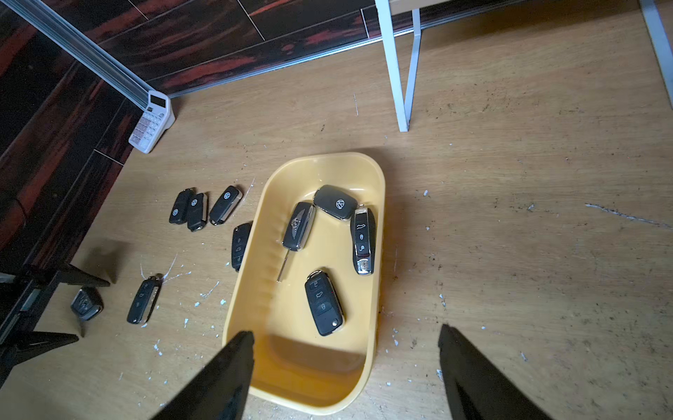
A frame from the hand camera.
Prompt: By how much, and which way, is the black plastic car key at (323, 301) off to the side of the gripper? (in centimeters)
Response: left: 2 centimetres

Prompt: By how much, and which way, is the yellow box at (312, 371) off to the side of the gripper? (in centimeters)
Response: left: 3 centimetres

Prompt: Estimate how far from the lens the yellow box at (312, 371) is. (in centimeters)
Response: approx. 27 centimetres

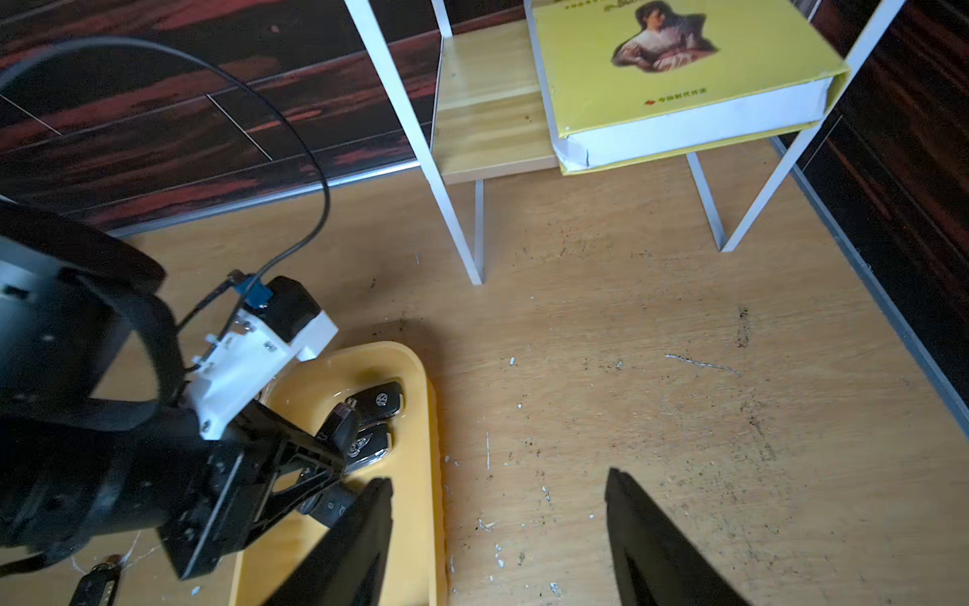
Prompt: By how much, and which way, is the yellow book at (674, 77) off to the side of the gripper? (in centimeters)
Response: right: 12 centimetres

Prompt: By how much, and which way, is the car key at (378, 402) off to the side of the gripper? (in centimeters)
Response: left: 12 centimetres

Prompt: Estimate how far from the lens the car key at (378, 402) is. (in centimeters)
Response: approx. 35 centimetres

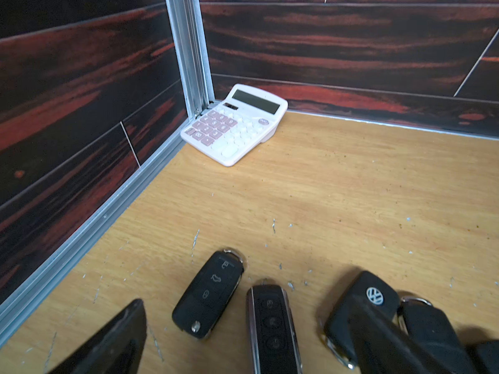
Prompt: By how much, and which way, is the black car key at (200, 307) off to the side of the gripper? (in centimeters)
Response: left: 3 centimetres

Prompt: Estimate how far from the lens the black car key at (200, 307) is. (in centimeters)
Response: approx. 16 centimetres

